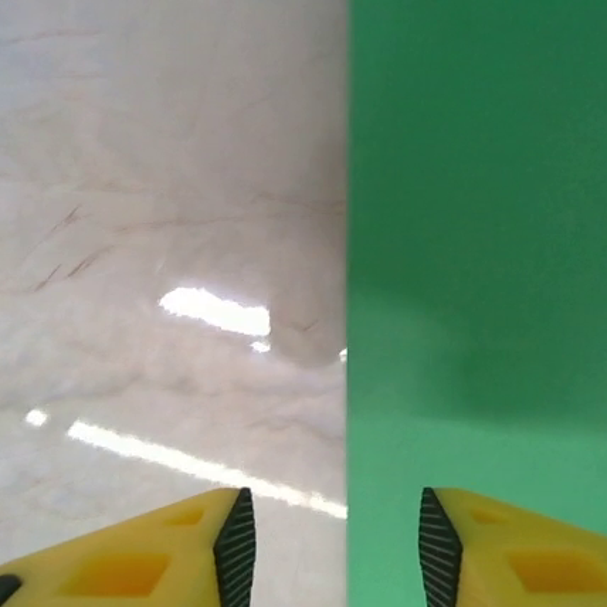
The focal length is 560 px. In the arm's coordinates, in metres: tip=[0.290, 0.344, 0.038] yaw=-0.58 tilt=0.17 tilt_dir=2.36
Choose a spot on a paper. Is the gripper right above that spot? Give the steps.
Paper: pixel (562, 247)
Where the gripper would land: (356, 421)
Gap right in the image ~ 0.035 m
Gap up in the image ~ 0.040 m
Image right, in the arm's axes = (cos(yaw), sin(yaw)) = (cos(-0.58), sin(-0.58)) = (0.836, -0.548)
Image up, in the arm's axes = (-sin(yaw), cos(yaw)) = (0.548, 0.836)
Move = gap right * image right + gap up * image up = 0.035 * (0.836, -0.548) + 0.040 * (0.548, 0.836) = (0.051, 0.014) m
Goal = tip + move = (0.290, 0.344) + (0.051, 0.014) = (0.341, 0.358) m
Distance to move = sqrt(0.051**2 + 0.014**2) = 0.053 m
Lined up (within 0.02 m)? 0.053 >= 0.02, so no
